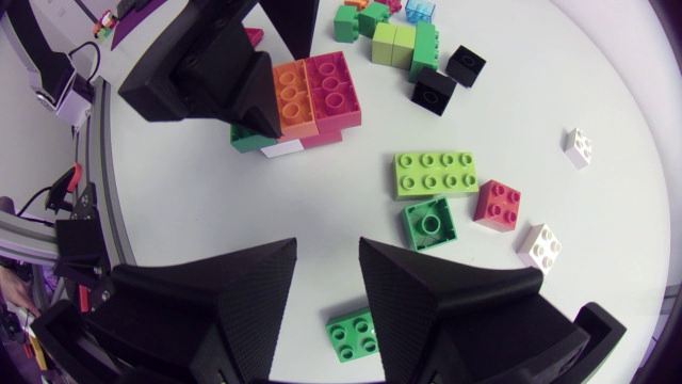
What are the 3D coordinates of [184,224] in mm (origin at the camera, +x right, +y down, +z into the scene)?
(-136, 41, 193)

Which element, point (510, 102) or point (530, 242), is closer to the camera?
point (530, 242)

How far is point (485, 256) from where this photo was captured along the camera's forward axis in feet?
0.51

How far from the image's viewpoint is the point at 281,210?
0.19 meters

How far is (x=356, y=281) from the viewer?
165 millimetres

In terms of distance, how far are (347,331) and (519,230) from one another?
0.16 metres

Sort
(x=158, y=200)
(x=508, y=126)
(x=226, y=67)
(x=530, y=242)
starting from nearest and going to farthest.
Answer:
(x=226, y=67) < (x=530, y=242) < (x=508, y=126) < (x=158, y=200)

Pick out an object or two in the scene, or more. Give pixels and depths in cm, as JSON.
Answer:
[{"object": "small dark-green square brick", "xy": [353, 333], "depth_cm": 13.7}]

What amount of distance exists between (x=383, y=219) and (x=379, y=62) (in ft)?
0.49

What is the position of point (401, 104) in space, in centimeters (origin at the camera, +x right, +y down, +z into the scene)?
(6.2, -6.7, 20.3)

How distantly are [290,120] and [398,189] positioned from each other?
0.09 meters

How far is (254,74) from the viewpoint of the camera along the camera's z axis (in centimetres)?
8.1

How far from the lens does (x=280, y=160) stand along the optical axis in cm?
19.9

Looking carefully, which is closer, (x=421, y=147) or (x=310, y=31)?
(x=310, y=31)

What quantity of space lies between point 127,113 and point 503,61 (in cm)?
51.2

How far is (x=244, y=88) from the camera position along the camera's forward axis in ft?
0.26

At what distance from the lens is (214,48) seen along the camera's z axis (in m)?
0.06

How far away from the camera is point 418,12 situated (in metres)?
0.21
